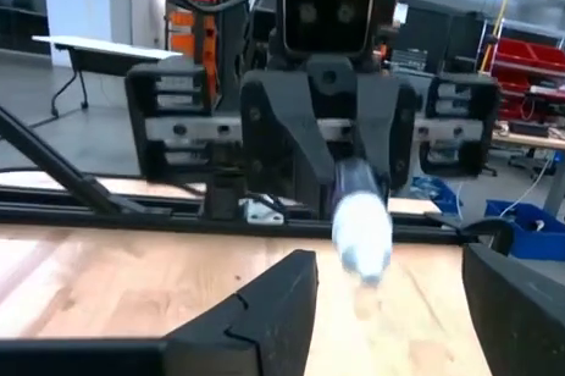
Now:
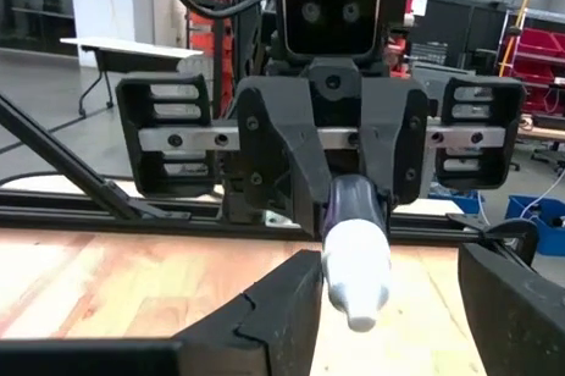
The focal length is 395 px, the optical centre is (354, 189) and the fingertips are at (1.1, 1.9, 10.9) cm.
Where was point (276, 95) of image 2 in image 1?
[278, 88]
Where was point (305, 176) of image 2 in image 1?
[309, 160]
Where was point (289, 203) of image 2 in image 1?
[291, 186]
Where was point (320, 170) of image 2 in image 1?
[323, 155]
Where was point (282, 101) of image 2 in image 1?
[283, 94]
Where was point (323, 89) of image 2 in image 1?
[320, 84]
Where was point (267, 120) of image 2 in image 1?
[270, 110]
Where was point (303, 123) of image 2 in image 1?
[303, 114]
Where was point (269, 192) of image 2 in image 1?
[268, 178]
